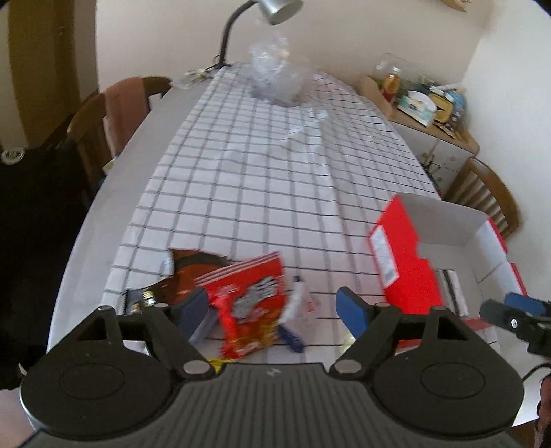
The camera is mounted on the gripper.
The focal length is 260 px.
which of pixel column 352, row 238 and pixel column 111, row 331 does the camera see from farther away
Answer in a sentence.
Pixel column 352, row 238 sits farther back.
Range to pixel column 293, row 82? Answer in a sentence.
Its depth is about 67.2 cm.
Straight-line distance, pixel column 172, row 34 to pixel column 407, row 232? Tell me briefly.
Best guess: 112.3 cm.
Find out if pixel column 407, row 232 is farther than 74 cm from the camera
nope
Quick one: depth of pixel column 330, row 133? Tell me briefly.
About 65.5 cm.
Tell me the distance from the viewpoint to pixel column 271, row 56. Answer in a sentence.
I'd say 61.8 cm.
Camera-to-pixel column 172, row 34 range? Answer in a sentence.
The camera is 78.7 cm from pixel column 172, row 34.
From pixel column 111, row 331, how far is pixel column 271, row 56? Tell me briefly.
Close to 76.5 cm.
